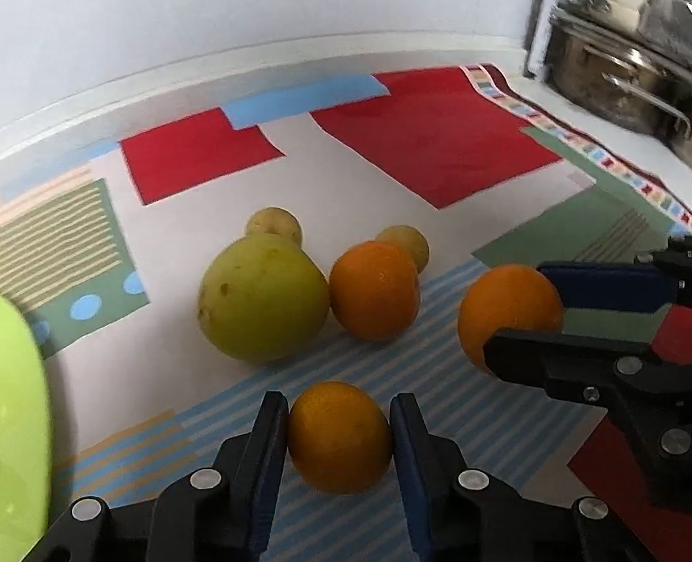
viewer distance to pixel x=23, y=456 = 103 millimetres
the lime-green plate seen at x=8, y=407 distance to camera = 117 millimetres
farther object (pixel x=30, y=252 | pixel x=240, y=348) = pixel x=30, y=252
est. distance pixel x=30, y=252 to the lime-green plate seen at x=8, y=407 = 121 millimetres
distance camera to pixel x=169, y=120 = 288 millimetres
pixel x=653, y=435 depth from viewpoint = 65 millimetres
